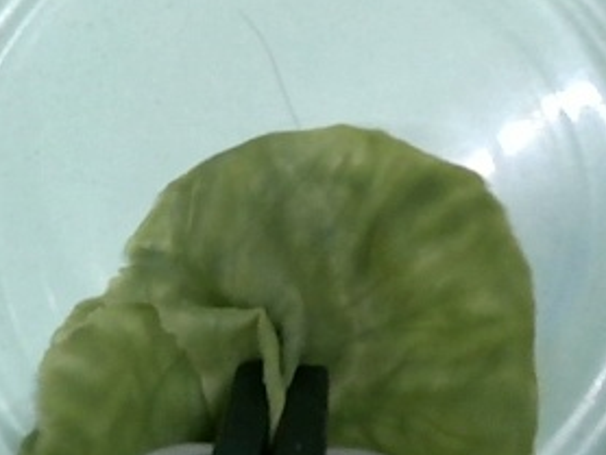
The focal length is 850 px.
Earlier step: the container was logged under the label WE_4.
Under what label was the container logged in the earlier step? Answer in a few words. WE_4
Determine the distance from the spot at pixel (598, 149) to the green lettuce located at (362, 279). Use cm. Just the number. 6.3
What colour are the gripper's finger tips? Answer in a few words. Black
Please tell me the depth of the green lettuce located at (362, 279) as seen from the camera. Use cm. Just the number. 16.3
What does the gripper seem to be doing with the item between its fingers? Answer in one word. Gripping
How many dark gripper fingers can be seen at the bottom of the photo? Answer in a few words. Two fingers
